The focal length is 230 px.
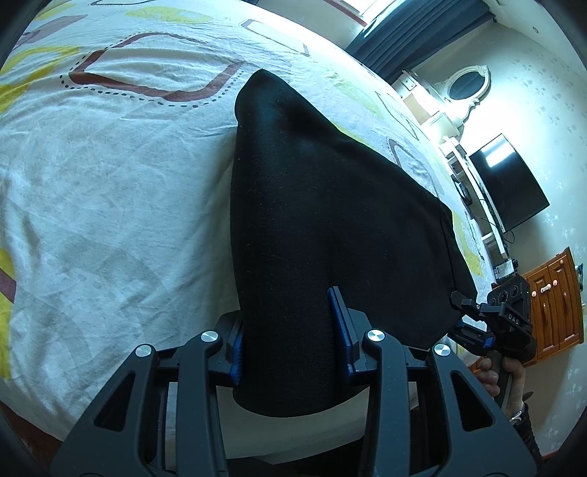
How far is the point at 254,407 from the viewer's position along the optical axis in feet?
0.247

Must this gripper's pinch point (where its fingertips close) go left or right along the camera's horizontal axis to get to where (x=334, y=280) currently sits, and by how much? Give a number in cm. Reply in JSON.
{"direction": "right", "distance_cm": 2.3}

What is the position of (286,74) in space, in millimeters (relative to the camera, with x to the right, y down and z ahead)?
(-12, -293, 331)

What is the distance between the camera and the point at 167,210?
12.6 cm

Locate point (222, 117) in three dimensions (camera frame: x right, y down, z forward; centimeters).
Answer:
(-6.9, -11.6, 19.1)

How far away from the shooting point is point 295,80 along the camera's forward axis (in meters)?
0.335

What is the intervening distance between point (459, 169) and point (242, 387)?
7.803ft

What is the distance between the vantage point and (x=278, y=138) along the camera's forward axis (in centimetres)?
13.4

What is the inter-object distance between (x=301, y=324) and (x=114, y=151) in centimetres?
16.8

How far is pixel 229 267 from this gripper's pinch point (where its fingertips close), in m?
0.042

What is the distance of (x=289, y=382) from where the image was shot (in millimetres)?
77

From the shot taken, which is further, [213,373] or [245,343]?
[245,343]

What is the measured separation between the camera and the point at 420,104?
76.86 inches

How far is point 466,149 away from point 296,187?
261.1 centimetres

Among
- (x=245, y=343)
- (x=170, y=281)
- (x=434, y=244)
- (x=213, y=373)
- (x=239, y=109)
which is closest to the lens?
(x=213, y=373)

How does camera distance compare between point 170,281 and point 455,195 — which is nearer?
point 170,281

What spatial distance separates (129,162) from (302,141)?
126mm

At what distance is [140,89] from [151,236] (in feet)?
0.550

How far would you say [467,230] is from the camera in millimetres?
609

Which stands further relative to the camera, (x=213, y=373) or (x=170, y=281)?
(x=170, y=281)

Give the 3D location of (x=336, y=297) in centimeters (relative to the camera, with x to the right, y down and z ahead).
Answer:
(2.0, 2.9, 10.3)

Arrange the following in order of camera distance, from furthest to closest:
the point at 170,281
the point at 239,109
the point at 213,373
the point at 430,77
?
the point at 430,77 → the point at 239,109 → the point at 170,281 → the point at 213,373

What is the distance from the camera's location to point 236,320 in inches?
3.57

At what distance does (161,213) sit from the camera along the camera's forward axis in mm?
123

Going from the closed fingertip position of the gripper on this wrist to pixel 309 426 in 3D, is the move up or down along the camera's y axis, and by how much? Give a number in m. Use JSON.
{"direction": "down", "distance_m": 0.094}

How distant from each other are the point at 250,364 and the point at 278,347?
0.014 m

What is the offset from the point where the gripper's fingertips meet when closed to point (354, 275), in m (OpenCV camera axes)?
(0.037, -0.011, 0.000)
